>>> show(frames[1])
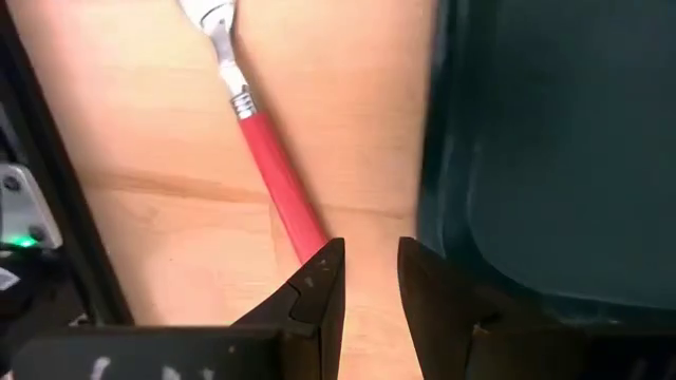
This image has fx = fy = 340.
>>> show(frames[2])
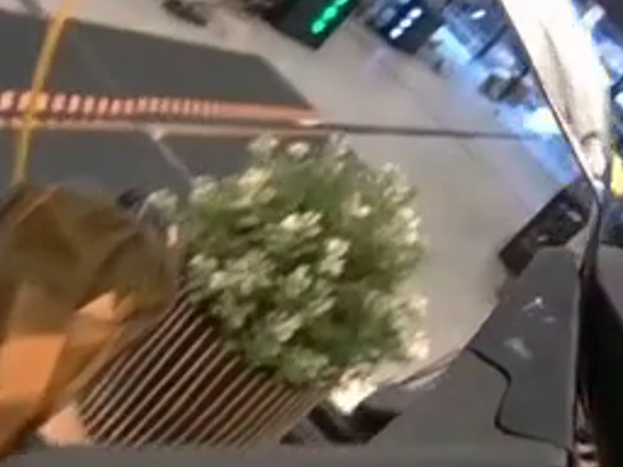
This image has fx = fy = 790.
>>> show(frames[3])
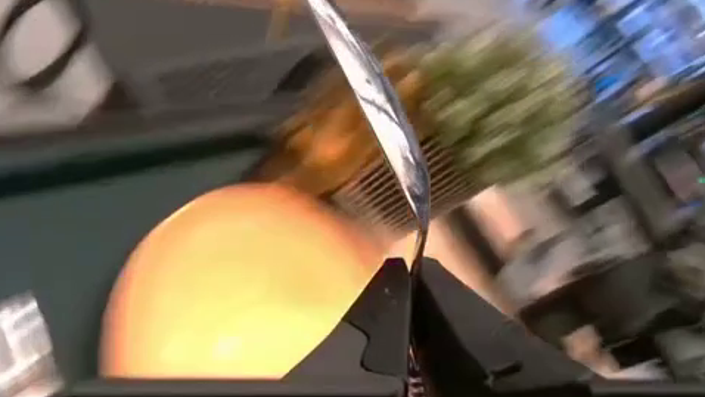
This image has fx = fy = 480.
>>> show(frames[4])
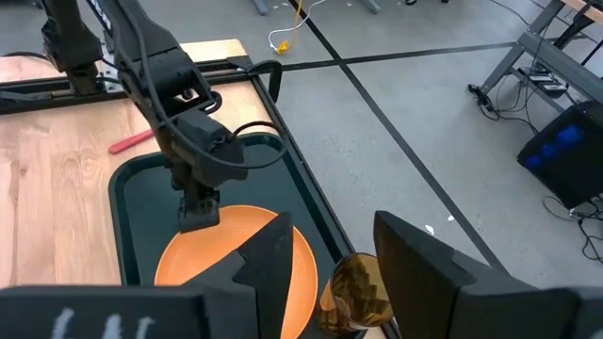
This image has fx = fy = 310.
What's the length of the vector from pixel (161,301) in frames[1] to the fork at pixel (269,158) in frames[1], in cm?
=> The segment joining pixel (161,301) in frames[1] and the fork at pixel (269,158) in frames[1] has a length of 14 cm.
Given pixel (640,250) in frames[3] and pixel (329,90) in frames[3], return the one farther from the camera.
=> Of pixel (640,250) in frames[3] and pixel (329,90) in frames[3], the camera is farther from pixel (640,250) in frames[3].
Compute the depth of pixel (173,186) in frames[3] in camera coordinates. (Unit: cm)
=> Pixel (173,186) in frames[3] is at a depth of 37 cm.
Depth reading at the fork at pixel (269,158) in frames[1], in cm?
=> The fork at pixel (269,158) in frames[1] is at a depth of 15 cm.
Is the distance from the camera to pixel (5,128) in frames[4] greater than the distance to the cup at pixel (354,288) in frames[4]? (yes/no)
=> Yes.
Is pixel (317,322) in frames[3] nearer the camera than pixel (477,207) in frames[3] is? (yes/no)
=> Yes.
